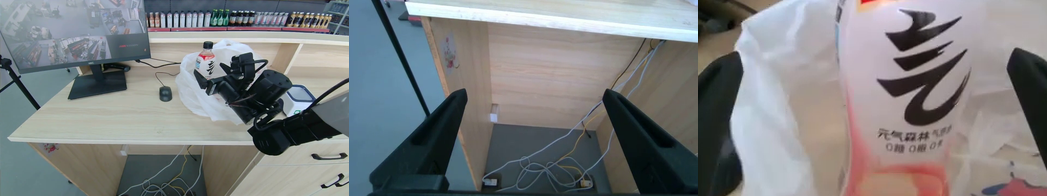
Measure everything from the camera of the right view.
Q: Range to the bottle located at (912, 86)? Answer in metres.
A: 0.138
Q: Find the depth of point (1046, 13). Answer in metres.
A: 0.200
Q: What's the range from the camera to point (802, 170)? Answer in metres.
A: 0.141
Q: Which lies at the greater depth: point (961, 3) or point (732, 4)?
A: point (732, 4)
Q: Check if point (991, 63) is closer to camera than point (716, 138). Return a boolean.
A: false
